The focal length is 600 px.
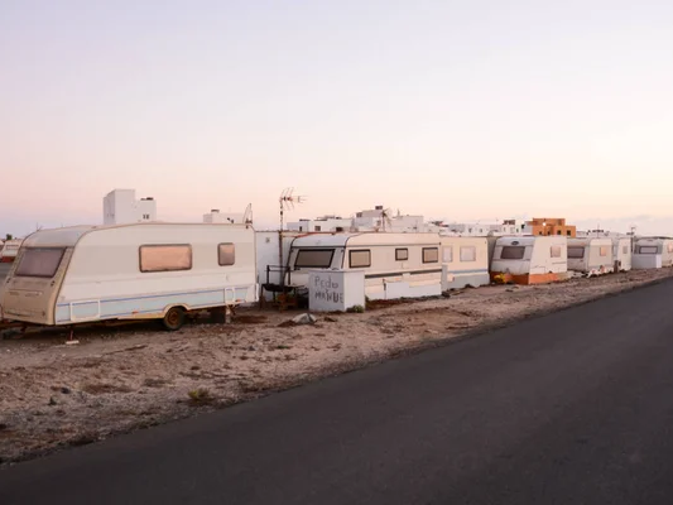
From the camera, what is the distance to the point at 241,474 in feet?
18.7

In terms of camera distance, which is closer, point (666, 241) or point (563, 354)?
point (563, 354)

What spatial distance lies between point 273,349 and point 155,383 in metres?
3.35

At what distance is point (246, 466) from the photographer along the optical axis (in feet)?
19.3

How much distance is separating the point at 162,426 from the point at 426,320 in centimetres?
1136

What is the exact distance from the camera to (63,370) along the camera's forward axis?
34.4ft

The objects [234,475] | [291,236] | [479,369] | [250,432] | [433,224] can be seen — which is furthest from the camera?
[433,224]

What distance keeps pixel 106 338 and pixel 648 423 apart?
12.5 meters

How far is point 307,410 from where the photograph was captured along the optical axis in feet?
26.0

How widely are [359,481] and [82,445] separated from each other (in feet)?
10.8

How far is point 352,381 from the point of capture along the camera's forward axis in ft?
31.9

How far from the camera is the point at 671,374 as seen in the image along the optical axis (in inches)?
387

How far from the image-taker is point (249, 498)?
5.15 m

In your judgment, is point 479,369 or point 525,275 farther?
point 525,275

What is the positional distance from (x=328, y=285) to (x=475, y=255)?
13.9 m

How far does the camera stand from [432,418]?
7518 millimetres

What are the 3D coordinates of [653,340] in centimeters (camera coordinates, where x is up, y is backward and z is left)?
(-195, -1333, -705)

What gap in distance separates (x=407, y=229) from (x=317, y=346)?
109 feet

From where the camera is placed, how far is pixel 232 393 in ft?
30.2

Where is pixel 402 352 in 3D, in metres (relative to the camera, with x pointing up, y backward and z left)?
(-2.11, -12.63, -1.38)

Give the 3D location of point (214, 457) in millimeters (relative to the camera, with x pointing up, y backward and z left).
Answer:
(-2091, -6155, 1247)

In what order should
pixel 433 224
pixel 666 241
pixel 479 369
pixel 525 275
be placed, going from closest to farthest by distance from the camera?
pixel 479 369, pixel 525 275, pixel 666 241, pixel 433 224

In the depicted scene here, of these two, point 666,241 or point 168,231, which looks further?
point 666,241
